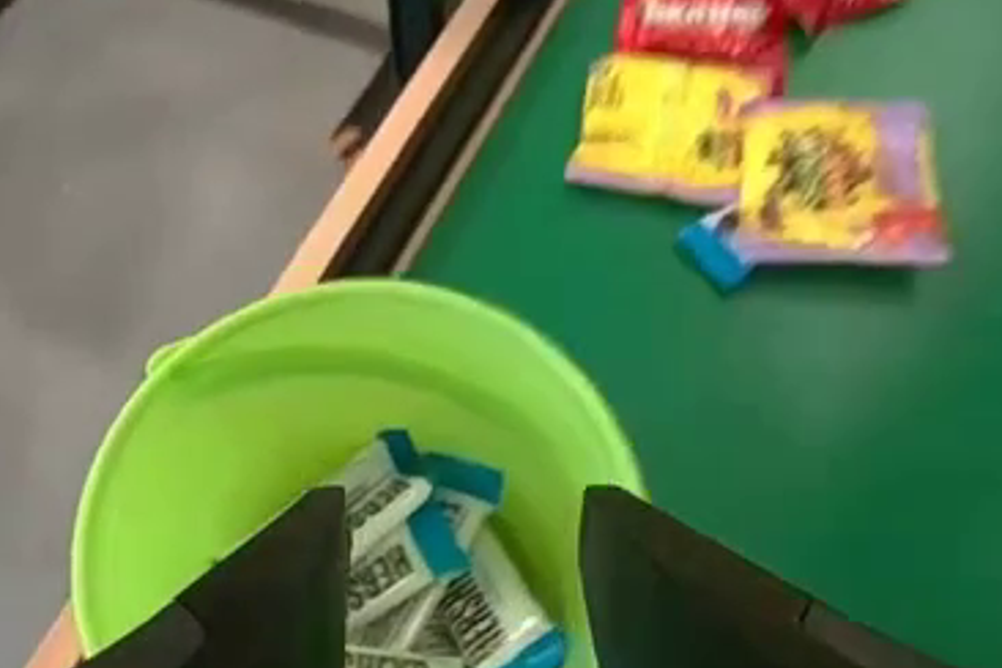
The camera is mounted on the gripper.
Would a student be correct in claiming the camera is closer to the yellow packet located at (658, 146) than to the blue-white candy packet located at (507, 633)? no
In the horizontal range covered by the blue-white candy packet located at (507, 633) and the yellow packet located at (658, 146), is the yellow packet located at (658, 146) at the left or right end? right
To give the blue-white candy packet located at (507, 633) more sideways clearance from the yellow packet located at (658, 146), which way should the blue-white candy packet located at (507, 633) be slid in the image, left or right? left
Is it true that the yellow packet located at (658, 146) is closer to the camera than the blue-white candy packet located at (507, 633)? no
